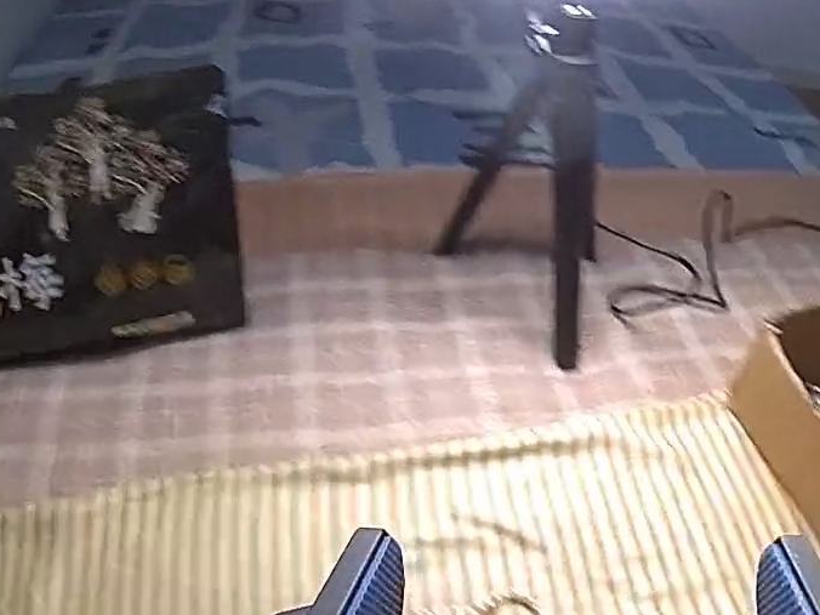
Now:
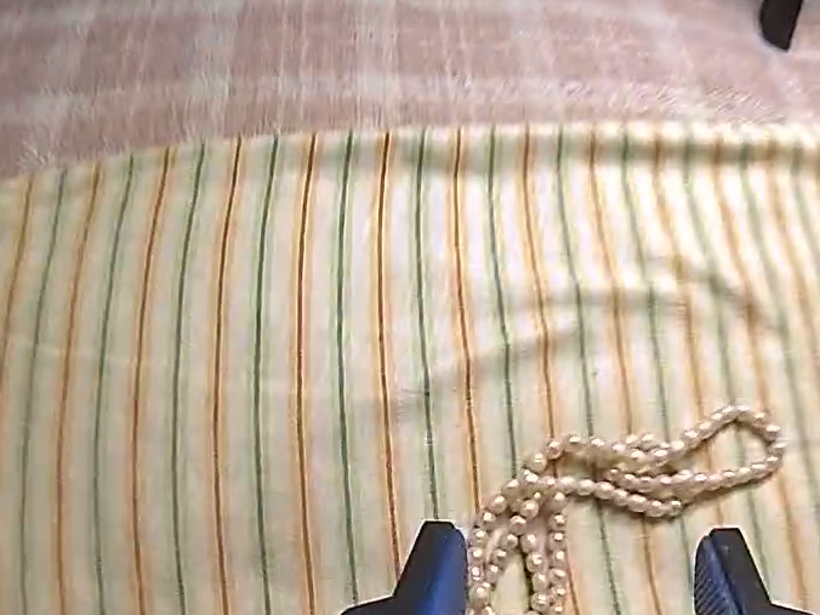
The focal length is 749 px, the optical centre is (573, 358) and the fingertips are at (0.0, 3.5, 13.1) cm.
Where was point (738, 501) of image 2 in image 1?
out of view
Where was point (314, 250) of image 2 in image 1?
[280, 525]
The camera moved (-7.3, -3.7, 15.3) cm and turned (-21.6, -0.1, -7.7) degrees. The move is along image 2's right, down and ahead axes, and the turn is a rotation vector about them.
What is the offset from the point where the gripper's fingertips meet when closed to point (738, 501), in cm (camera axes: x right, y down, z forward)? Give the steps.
In image 1: out of view, so can't triangulate
Depth by eye ≈ 17.6 cm
Right of the camera ≈ 4.0 cm
Down from the camera ≈ 3.5 cm
Offset = (right, down, depth) − fingertips = (4.0, 3.5, 17.6) − (0.0, 3.5, 13.1) = (4.0, 0.0, 4.5) cm
Between the fingers? no
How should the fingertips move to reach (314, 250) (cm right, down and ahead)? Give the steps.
In image 1: (280, 525)
Lens distortion: too large to triangulate
Depth by eye ≈ 16.9 cm
Right of the camera ≈ -6.1 cm
Down from the camera ≈ -2.6 cm
Offset = (right, down, depth) − fingertips = (-6.1, -2.6, 16.9) − (0.0, 3.5, 13.1) = (-6.1, -6.1, 3.8) cm
Between the fingers? no
